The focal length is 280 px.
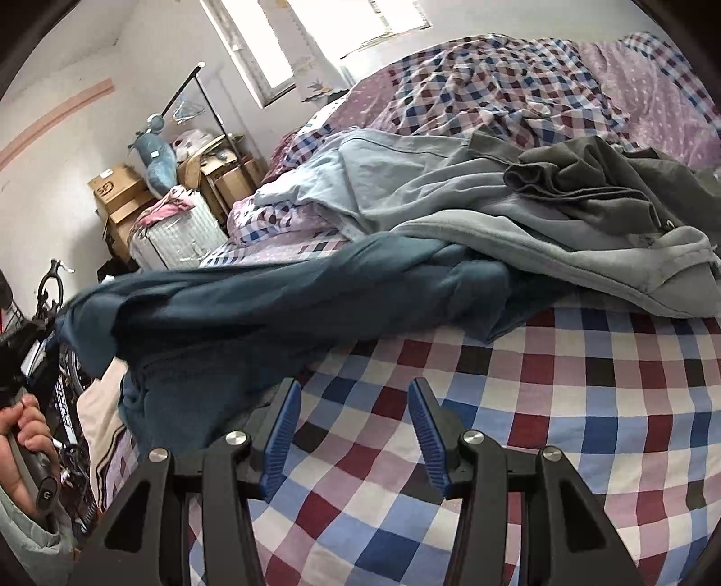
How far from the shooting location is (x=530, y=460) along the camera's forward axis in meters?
0.07

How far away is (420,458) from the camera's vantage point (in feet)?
0.49

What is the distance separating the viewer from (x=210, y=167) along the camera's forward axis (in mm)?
1153

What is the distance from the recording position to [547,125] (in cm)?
31.7

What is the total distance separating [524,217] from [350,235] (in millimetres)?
283

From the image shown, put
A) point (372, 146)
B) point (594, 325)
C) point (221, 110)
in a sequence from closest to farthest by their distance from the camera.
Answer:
point (594, 325) < point (372, 146) < point (221, 110)

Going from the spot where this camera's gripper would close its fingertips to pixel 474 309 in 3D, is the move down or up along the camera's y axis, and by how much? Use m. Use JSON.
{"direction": "up", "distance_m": 0.039}

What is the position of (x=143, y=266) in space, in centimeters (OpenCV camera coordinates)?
(-110.7, -24.6, 112.1)

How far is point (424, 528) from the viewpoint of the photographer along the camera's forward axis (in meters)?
0.11

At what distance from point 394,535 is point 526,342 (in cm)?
15.8

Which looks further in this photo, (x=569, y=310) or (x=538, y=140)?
(x=538, y=140)

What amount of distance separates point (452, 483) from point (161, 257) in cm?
135.5

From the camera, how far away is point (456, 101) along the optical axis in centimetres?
44.2

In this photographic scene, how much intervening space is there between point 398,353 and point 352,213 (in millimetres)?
309

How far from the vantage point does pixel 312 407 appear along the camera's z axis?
21.8 cm

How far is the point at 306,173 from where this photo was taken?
2.018ft

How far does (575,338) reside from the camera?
0.524ft

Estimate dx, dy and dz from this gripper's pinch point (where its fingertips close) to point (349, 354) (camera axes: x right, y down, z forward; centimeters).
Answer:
(-0.7, 0.0, 11.9)

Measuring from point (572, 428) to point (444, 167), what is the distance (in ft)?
1.24

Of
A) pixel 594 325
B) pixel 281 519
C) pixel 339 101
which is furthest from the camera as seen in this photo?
pixel 339 101

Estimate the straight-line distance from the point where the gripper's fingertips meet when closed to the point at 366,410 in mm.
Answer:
76

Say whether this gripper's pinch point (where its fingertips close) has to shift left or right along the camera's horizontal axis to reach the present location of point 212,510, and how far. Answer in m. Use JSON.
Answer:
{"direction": "left", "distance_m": 0.034}

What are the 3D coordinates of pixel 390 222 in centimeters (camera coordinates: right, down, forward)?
(4.6, -12.4, 36.3)

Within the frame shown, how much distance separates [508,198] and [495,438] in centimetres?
23.0

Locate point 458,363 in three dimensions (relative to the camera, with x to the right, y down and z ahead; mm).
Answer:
(75, 37, 194)

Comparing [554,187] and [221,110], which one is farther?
[221,110]

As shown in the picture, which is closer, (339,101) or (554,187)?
(554,187)
